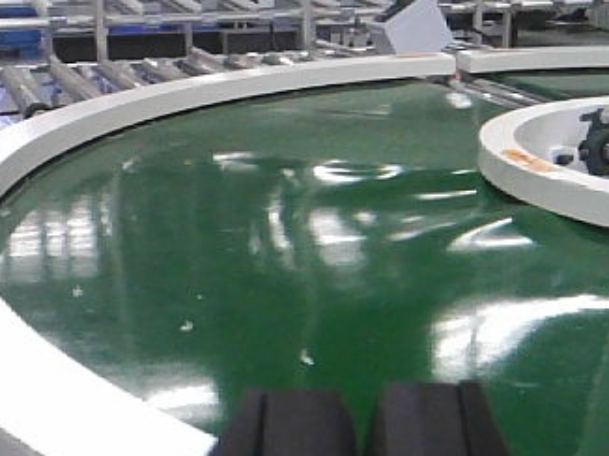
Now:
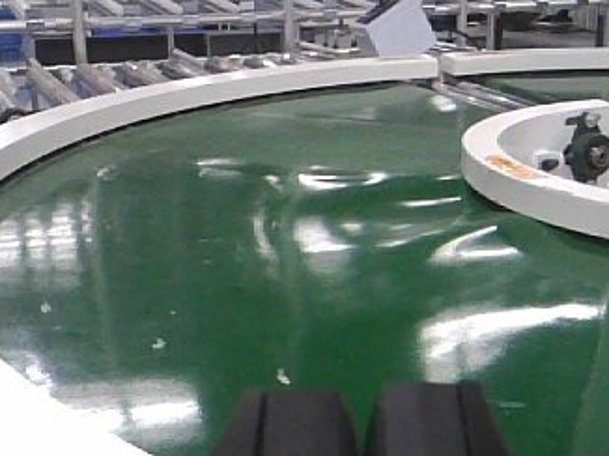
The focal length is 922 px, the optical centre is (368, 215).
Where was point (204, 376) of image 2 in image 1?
[223, 360]
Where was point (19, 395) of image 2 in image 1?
[62, 370]
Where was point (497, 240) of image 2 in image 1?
[512, 231]
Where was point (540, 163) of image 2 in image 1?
[555, 158]
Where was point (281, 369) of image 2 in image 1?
[304, 349]
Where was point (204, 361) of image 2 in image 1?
[222, 345]
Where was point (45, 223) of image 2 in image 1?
[66, 214]
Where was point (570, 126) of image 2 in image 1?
[585, 122]
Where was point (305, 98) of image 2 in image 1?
[322, 94]
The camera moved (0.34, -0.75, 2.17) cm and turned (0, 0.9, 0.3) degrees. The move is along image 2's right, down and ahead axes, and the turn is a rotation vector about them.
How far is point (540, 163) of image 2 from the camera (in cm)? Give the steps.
Same point in image 1: (555, 158)
Lens distortion: small
Corrected for the turn = (555, 158) rotated by (0, -0.9, -0.3) degrees = (540, 157)
Shift in y = 157 - 163 = -6 px, too small to triangulate
Depth by eye ≈ 115.6 cm
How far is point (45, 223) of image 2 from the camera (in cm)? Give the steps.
Same point in image 1: (66, 214)
Lens distortion: small
Corrected for the turn = (66, 214) rotated by (0, -0.9, -0.3) degrees = (50, 216)
Shift in y = 216 - 223 = -7 px, too small to triangulate
Depth by eye ≈ 84.8 cm
